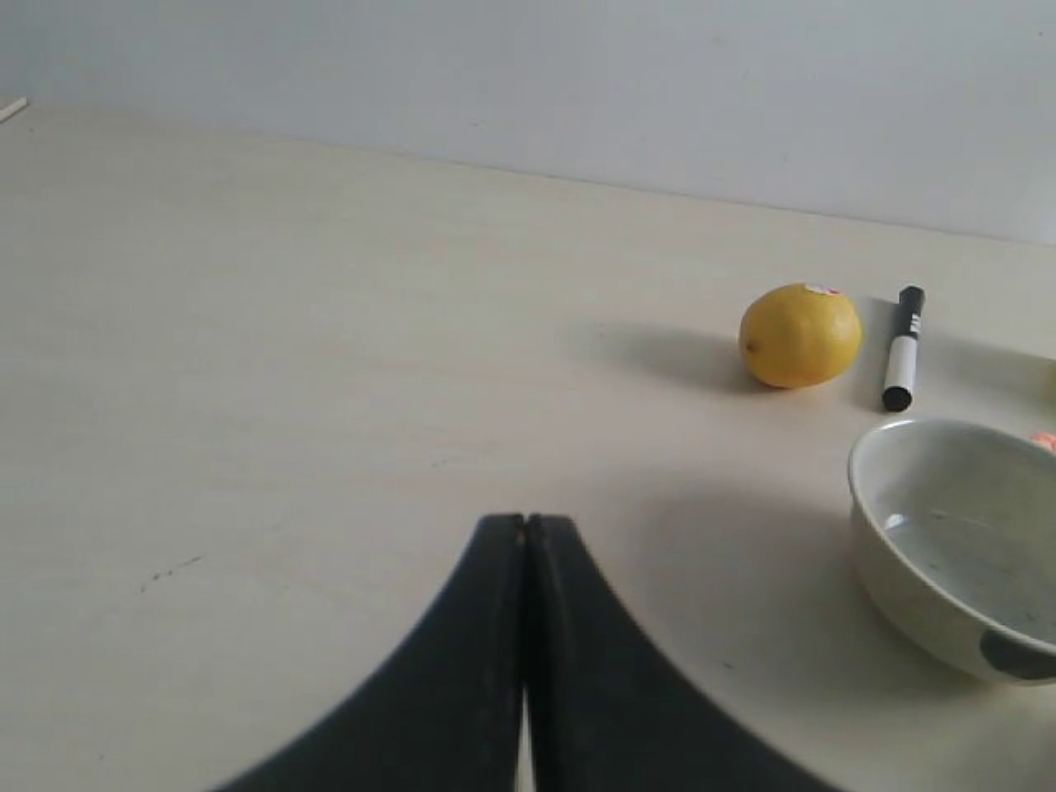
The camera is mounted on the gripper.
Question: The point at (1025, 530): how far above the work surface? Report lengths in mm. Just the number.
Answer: 25

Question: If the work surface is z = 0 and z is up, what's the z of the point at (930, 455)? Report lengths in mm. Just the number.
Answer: 40

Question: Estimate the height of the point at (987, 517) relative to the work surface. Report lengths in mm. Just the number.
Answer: 20

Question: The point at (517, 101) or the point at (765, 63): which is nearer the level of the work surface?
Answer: point at (517, 101)

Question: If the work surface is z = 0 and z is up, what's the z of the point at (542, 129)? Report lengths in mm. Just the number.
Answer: 38

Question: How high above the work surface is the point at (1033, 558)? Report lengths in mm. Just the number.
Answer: 17

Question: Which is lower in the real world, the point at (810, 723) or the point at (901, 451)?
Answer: point at (810, 723)

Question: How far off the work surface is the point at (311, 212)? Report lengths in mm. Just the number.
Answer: 0

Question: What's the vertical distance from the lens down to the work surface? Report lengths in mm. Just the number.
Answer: 268

